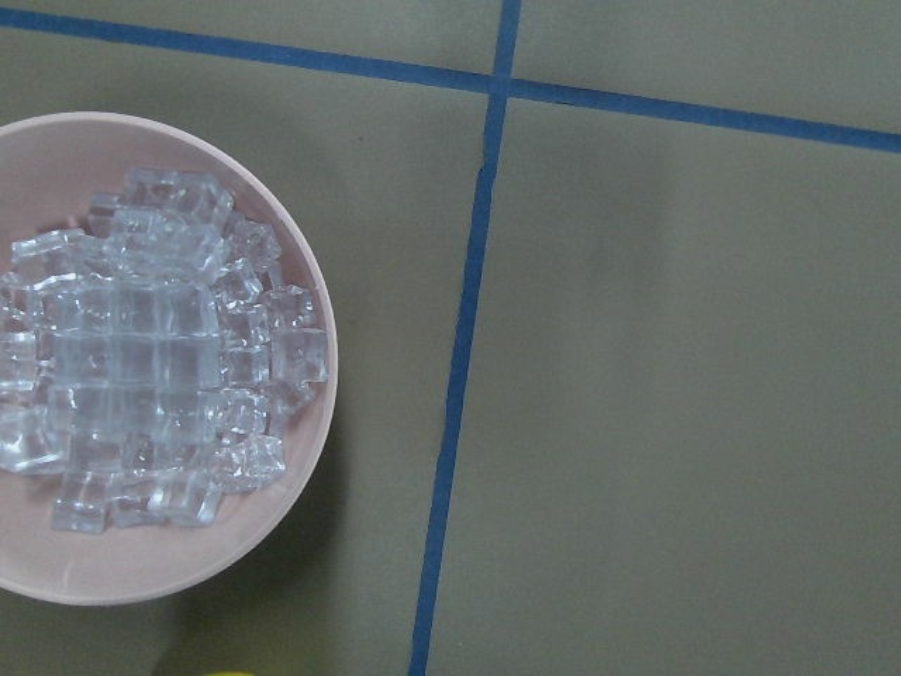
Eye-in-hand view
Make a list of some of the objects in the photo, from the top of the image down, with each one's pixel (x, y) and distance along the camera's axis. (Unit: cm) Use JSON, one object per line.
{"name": "pink bowl", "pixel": [51, 165], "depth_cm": 28.4}
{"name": "clear ice cube", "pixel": [197, 197], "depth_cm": 29.7}
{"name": "clear ice cube", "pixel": [103, 206], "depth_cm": 31.0}
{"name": "clear ice cube", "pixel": [49, 255], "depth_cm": 30.2}
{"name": "clear ice cube", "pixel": [238, 285], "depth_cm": 30.5}
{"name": "clear ice cube", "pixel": [292, 306], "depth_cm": 31.3}
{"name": "clear ice cube", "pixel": [247, 326], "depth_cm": 30.8}
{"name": "clear ice cube", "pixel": [17, 351], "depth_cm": 30.5}
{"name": "clear ice cube", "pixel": [299, 355], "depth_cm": 30.7}
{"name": "clear ice cube", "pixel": [79, 358], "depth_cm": 29.9}
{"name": "clear ice cube", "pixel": [189, 362], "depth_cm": 30.1}
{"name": "clear ice cube", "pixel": [241, 366], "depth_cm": 30.9}
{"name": "clear ice cube", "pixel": [244, 410], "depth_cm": 31.0}
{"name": "clear ice cube", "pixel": [189, 416], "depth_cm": 30.4}
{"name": "clear ice cube", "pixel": [26, 445], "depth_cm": 30.1}
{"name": "clear ice cube", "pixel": [87, 451], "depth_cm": 30.3}
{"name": "clear ice cube", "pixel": [251, 464], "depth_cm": 31.1}
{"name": "clear ice cube", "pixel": [131, 495], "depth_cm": 30.8}
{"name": "clear ice cube", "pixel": [187, 499], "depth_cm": 30.9}
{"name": "clear ice cube", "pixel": [82, 503], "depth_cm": 30.7}

